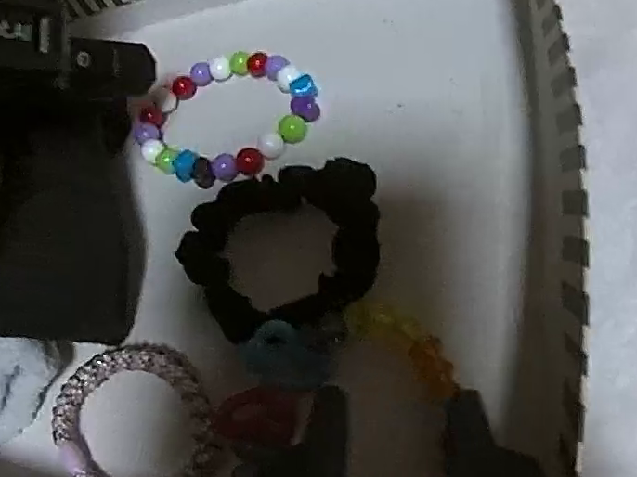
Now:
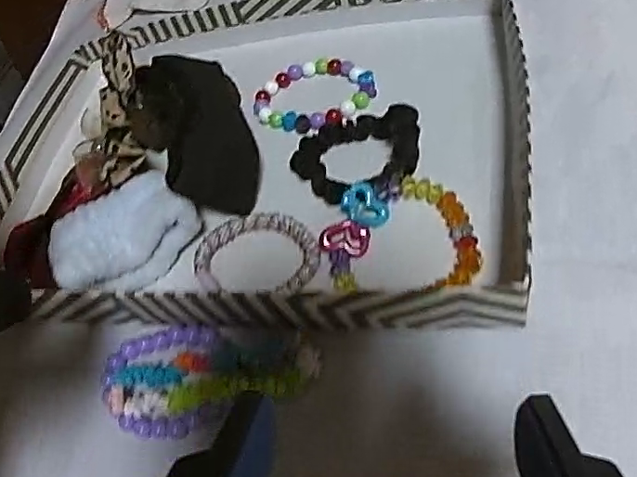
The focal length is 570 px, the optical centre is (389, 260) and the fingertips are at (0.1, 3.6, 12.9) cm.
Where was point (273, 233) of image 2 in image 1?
[157, 381]
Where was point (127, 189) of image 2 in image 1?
out of view
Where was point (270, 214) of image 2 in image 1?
[153, 348]
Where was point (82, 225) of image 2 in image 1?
out of view
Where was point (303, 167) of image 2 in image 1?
[197, 264]
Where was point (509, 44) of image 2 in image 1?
[536, 19]
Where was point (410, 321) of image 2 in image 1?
out of view
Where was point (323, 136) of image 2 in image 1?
[230, 203]
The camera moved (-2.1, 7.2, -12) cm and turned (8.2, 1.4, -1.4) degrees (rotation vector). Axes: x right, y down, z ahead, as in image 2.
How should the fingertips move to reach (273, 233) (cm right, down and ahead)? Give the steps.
In image 1: (157, 381)
Lens distortion: large, but it has little effect on this depth
Corrected for the turn = (157, 381) rotated by (-8.2, -1.4, 1.4) degrees = (126, 465)
Shift in y = 465 - 233 = 232 px
Pixels from centre = 465 - 260 = 205 px
Depth = (focal length · move down - pixels from centre · move ahead) / shift = (570 · 7.2 - 205 · (-12)) / 232 = (4104 - (-2460)) / 232 = 6564 / 232 = 28.3 cm
Right of the camera ≈ -5.9 cm
Down from the camera ≈ -1.4 cm
From the fingertips = (right, down, depth) - fingertips = (-5.9, -1.4, 28.3) - (0.1, 3.6, 12.9) = (-6.0, -5.0, 15.4) cm
Between the fingers? no
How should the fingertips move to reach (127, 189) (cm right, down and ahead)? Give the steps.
In image 1: out of view, so can't triangulate
Estimated depth ≈ 27.0 cm
Right of the camera ≈ -13.5 cm
Down from the camera ≈ -3.6 cm
From the fingertips = (right, down, depth) - fingertips = (-13.5, -3.6, 27.0) - (0.1, 3.6, 12.9) = (-13.6, -7.2, 14.1) cm
Between the fingers? no
